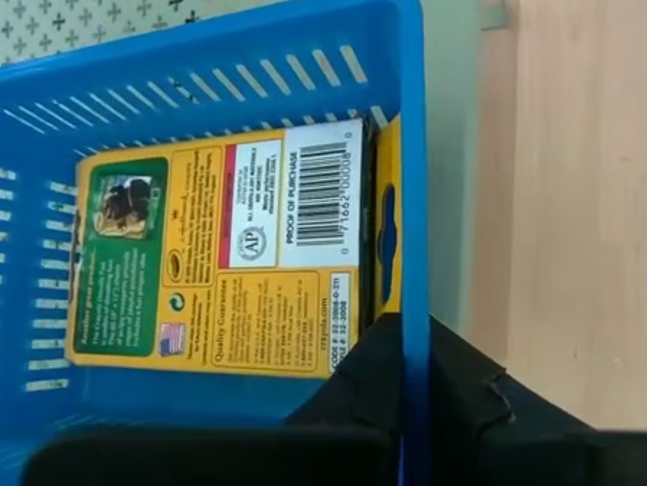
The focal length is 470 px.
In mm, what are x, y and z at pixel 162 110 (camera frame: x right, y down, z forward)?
(-59, -49, 176)

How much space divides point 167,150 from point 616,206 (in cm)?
23.5

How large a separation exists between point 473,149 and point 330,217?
0.158m

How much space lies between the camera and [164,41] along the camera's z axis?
0.464ft

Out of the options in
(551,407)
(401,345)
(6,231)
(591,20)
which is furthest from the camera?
(591,20)

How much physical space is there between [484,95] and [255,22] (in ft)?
0.637

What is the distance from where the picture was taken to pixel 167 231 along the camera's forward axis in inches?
7.58

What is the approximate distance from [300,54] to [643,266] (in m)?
0.223

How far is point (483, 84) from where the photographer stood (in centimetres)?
28.1

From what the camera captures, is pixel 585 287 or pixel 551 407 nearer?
pixel 551 407

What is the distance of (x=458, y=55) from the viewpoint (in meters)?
0.287

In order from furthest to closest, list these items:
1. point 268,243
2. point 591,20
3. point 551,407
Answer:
1. point 591,20
2. point 268,243
3. point 551,407

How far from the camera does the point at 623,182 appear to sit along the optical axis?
9.80 inches

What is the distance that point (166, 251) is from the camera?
192mm

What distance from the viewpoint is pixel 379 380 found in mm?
71

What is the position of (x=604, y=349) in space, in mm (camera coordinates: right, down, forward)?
(160, 61, 253)

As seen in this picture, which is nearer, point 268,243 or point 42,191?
point 268,243

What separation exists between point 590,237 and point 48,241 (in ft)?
0.911

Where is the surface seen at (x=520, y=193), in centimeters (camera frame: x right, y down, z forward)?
(11.8, -2.9, 27.2)

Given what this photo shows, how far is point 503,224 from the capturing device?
0.906 ft

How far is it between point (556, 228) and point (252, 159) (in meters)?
0.185

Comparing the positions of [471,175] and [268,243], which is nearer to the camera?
[268,243]

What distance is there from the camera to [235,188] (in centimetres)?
18.1
